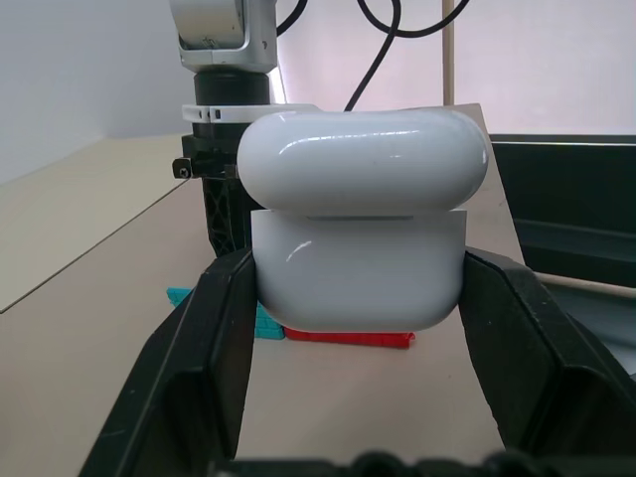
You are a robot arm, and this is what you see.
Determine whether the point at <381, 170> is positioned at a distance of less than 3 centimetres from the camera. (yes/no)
No.
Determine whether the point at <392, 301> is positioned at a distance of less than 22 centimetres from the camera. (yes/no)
Yes.
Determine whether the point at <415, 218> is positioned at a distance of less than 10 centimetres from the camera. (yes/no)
Yes.
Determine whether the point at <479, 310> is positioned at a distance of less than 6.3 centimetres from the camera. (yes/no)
No.
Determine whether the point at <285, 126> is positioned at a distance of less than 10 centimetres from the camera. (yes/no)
Yes.
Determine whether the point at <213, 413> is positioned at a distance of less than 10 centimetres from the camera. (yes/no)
Yes.
